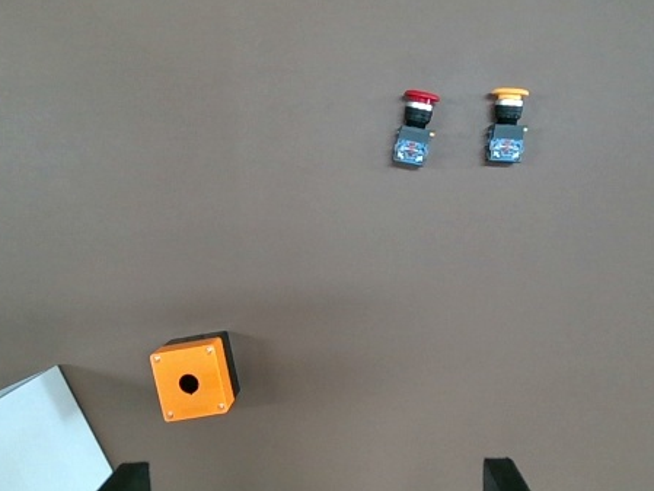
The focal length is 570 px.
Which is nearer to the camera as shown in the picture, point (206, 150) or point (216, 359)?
point (216, 359)

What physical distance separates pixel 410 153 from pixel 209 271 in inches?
10.44

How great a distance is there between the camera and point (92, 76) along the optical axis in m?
0.65

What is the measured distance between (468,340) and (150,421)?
39.2 centimetres

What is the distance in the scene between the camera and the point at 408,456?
2.177 ft

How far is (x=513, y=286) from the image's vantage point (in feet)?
2.08

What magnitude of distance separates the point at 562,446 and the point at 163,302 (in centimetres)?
50.3

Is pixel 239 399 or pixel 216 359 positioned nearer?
pixel 216 359

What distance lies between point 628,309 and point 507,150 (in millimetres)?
235

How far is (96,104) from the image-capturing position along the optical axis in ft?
2.13

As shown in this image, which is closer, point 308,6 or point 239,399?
point 308,6

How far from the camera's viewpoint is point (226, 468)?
682mm

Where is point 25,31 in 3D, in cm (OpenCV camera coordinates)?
(-33.5, -23.8, 64.8)

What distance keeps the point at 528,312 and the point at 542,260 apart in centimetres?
6.3

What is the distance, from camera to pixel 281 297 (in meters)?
0.66

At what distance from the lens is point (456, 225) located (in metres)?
0.63

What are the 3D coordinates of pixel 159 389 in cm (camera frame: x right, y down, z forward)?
(-18.1, 15.6, 61.3)

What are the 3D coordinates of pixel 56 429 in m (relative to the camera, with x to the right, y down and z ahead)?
(-0.297, 0.202, 0.622)

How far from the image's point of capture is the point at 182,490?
0.69 m

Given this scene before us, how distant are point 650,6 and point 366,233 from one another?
0.39 meters

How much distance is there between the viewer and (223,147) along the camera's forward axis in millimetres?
644
